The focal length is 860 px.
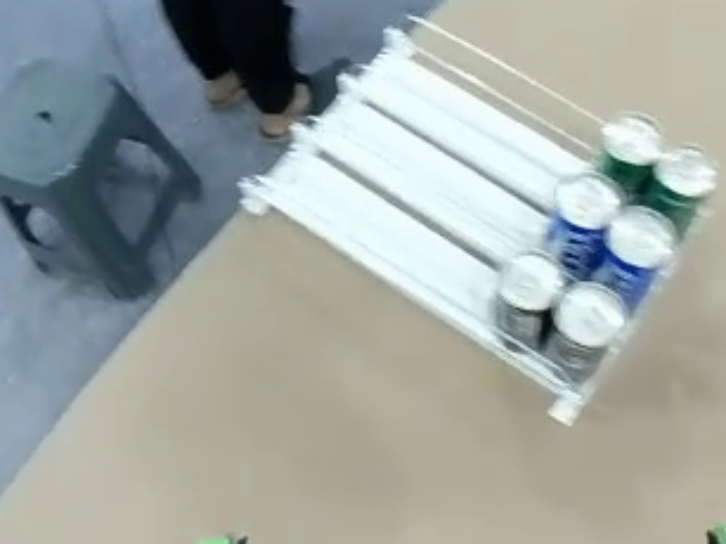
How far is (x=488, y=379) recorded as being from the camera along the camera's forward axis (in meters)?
0.75

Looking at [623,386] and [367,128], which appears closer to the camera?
[623,386]

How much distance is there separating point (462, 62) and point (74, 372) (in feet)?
4.02

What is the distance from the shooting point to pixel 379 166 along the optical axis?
0.84m

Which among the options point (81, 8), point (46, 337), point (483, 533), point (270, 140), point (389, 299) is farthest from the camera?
point (81, 8)

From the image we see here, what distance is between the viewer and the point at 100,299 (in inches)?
72.34

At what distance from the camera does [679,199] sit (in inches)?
25.54

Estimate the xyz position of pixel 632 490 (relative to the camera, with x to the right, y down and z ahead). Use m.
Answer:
(0.229, 0.190, 0.691)

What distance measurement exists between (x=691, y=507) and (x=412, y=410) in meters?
0.26

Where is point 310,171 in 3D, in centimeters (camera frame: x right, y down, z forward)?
(-5.3, -10.0, 84.4)

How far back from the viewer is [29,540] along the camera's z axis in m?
0.73

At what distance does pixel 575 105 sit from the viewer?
84.7 cm

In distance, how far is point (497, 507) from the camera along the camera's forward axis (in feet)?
2.30

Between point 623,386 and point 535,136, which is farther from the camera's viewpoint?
point 535,136

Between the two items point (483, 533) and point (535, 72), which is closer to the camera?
point (483, 533)

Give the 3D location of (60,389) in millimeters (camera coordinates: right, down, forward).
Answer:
(-658, 247, 1756)

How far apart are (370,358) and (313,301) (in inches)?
3.07

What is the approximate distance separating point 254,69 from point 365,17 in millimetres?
537

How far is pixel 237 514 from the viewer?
724 mm

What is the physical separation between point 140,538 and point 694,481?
1.618ft

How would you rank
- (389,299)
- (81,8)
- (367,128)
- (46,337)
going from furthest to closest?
(81,8), (46,337), (367,128), (389,299)

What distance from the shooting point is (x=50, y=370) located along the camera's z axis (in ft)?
5.83

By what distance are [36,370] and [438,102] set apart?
127.5 cm
